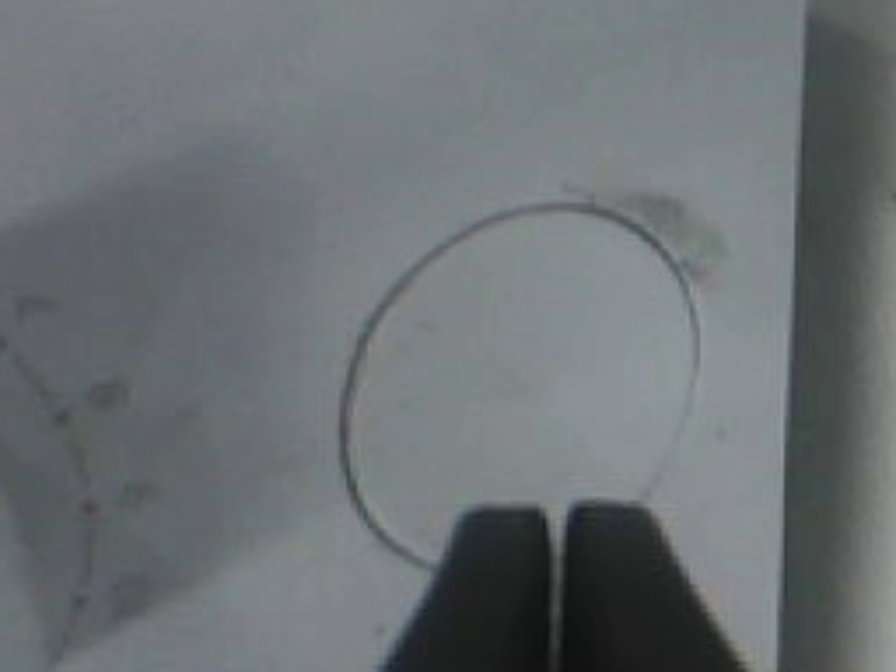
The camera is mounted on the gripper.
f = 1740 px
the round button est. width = 3 cm.
